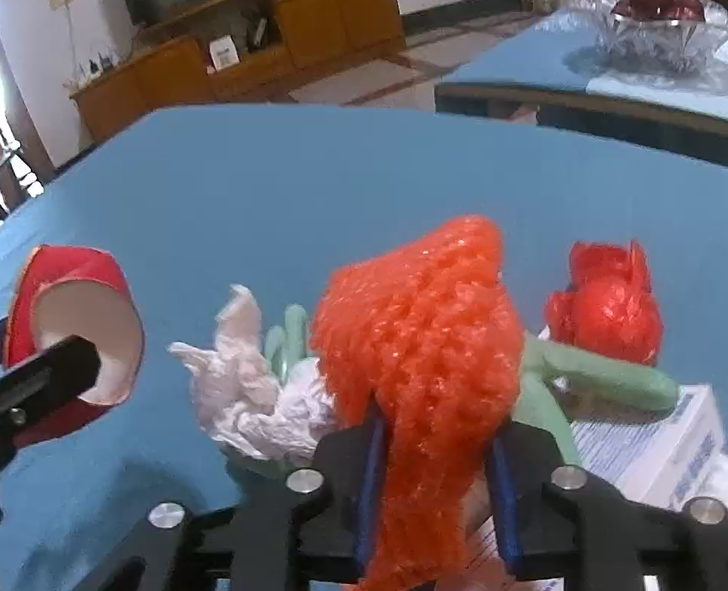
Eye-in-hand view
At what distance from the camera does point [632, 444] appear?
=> approx. 5.1 inches
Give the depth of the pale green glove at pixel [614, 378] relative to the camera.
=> approx. 5.8 inches
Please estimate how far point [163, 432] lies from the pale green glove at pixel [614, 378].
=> approx. 9.7 inches
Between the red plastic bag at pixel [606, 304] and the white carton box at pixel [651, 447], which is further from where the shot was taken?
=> the red plastic bag
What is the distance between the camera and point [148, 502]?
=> approx. 8.8 inches
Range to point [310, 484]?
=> approx. 3.2 inches
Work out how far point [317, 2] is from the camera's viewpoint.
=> approx. 93.5 inches
